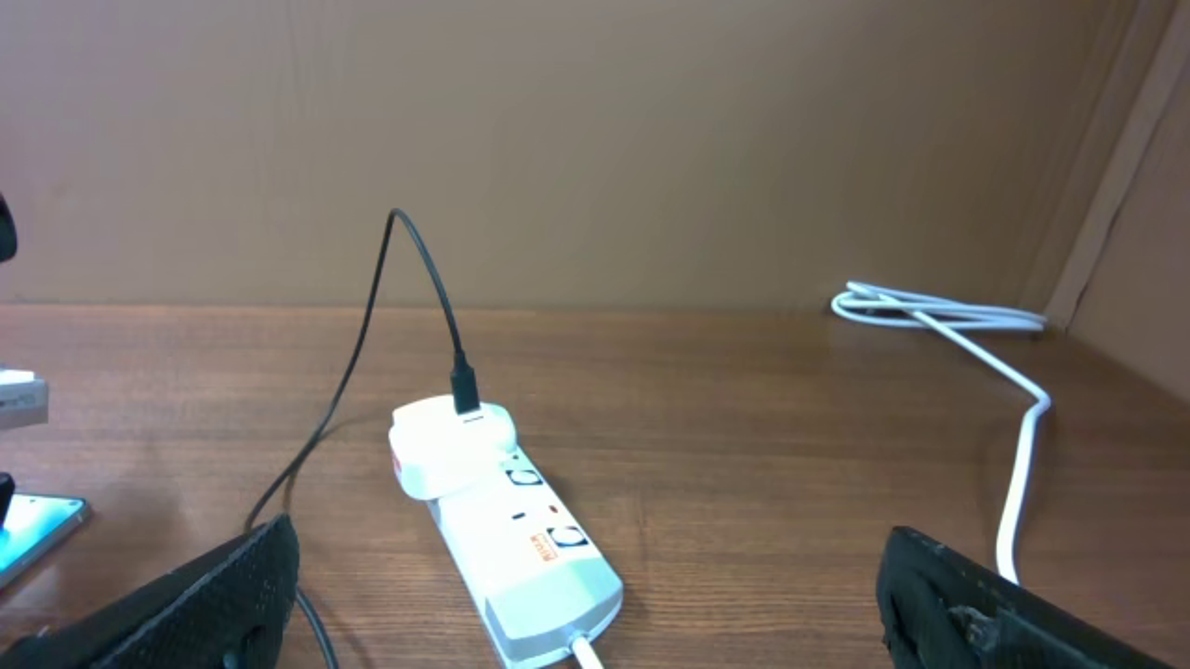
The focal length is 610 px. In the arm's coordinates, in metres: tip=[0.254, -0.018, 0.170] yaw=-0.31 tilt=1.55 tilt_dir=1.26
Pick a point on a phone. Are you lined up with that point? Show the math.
Phone: at (47, 517)
Going straight down, the gripper lands: below the picture
Offset right in the picture ~ -0.297 m
Offset up in the picture ~ 0.181 m
Picture right, in the arm's axes = (cos(yaw), sin(yaw)) = (cos(-0.31), sin(-0.31)) = (0.952, -0.305)
Picture up, in the arm's axes = (-sin(yaw), cos(yaw)) = (0.305, 0.952)
Move = offset right * picture right + offset up * picture up = -0.297 * (0.952, -0.305) + 0.181 * (0.305, 0.952) = (-0.228, 0.263) m
Target = tip + move = (0.254, -0.018) + (-0.228, 0.263) = (0.026, 0.245) m
Length of the move = sqrt((-0.228)**2 + 0.263**2) = 0.348 m
Lined up (within 0.02 m)? 0.348 >= 0.02, so no
